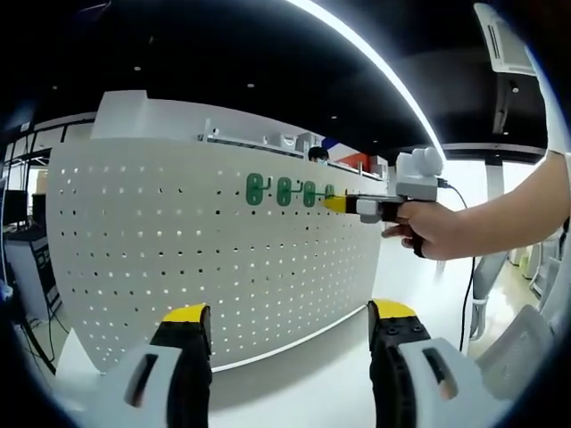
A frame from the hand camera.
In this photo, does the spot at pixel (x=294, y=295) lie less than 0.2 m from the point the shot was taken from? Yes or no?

No

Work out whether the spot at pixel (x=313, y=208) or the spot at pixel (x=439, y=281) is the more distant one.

The farther one is the spot at pixel (x=439, y=281).

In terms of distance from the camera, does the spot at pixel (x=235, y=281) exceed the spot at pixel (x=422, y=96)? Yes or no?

No

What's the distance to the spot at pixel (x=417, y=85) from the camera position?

Its depth is about 1.798 m.

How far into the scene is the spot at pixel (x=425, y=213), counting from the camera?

Maybe 0.205 m.

